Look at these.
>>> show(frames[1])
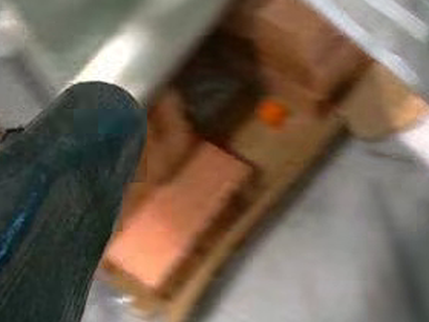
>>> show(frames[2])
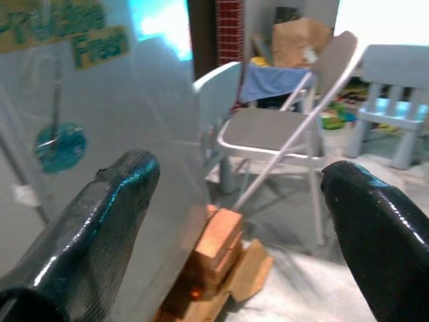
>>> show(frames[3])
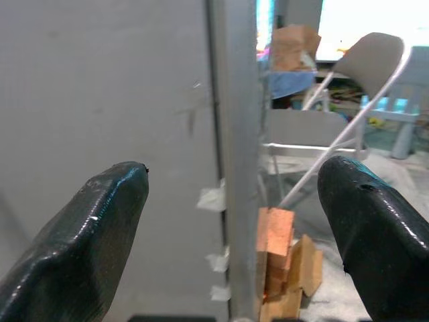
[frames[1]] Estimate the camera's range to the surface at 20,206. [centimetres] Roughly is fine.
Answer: Depth: 7 centimeters.
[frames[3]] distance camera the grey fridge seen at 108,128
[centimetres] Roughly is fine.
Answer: It's about 33 centimeters away.
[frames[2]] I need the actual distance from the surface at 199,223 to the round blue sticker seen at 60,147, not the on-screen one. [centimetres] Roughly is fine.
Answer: ~55 centimeters
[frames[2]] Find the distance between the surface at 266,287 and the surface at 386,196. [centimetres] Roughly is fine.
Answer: ~93 centimeters
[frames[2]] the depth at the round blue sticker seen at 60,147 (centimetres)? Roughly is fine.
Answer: It's roughly 35 centimeters from the lens.
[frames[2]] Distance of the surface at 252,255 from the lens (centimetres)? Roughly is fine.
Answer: It's roughly 93 centimeters from the lens.
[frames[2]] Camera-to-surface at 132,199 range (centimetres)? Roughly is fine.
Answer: The surface at 132,199 sits about 8 centimeters away.
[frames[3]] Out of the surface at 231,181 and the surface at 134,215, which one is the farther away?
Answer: That's the surface at 231,181.
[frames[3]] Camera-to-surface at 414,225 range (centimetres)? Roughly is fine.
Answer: Around 6 centimeters.
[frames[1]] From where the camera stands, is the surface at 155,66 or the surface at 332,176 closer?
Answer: The nearer one is the surface at 155,66.
